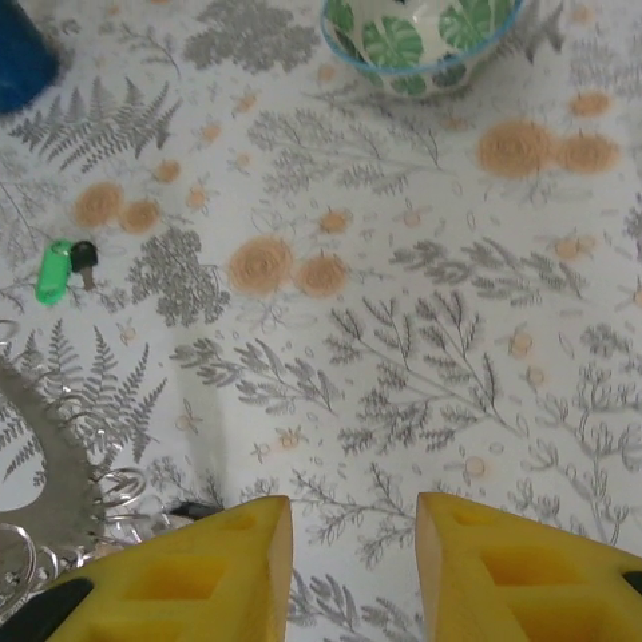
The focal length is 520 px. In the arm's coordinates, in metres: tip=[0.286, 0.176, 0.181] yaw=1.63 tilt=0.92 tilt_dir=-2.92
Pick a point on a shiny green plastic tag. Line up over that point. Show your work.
Shiny green plastic tag: at (51, 288)
Spot straight below the gripper: (429, 556)
Offset right in the image ≈ -0.238 m
Offset up in the image ≈ 0.170 m
Image right, in the arm's axes = (cos(yaw), sin(yaw)) = (cos(1.63), sin(1.63)) = (-0.059, 0.998)
Image up, in the arm's axes = (-sin(yaw), cos(yaw)) = (-0.998, -0.059)
Move = offset right * image right + offset up * image up = -0.238 * (-0.059, 0.998) + 0.170 * (-0.998, -0.059) = (-0.156, -0.248) m
Target = tip + move = (0.286, 0.176) + (-0.156, -0.248) = (0.130, -0.072) m
Length of the move = sqrt((-0.156)^2 + (-0.248)^2) = 0.293 m
Lined up to begin with (within 0.02 m)? 0.293 >= 0.02, so no
